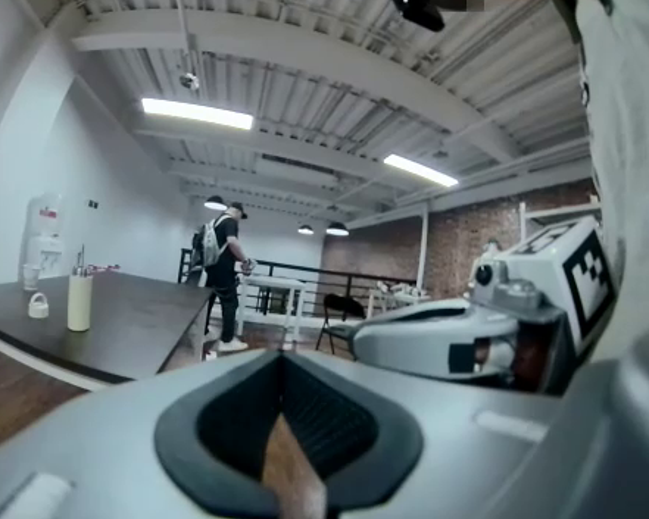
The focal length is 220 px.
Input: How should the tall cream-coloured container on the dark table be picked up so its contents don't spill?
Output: Grip its sides, keep it upright
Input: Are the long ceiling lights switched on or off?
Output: The long ceiling lights are switched on.
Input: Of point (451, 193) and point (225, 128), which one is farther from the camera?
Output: point (451, 193)
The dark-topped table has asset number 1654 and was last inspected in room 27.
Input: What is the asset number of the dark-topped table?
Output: 1654
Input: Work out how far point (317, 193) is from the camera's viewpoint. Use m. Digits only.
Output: 4.47
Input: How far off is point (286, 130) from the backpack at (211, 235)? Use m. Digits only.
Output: 1.89
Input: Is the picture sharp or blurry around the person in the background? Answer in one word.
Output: Blurry
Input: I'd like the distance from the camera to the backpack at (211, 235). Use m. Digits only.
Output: 1.69
